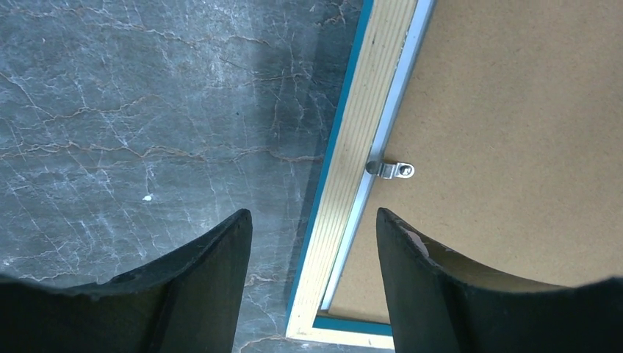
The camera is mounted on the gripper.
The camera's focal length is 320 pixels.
Prompt: Could you estimate how far the board at (x=514, y=110) is from the camera (inches)? Digits only.
Response: 5.5

Prompt: Give me the range from the camera to the small metal clip at (x=391, y=170). Measure in inches. Digits only.
Response: 6.0

Prompt: The point at (x=545, y=243) or the point at (x=605, y=73), which one's closer?
Response: point at (x=605, y=73)

Prompt: Is the point at (x=239, y=261) nearer to the point the photo was taken from than the point at (x=173, y=146)?
Response: Yes

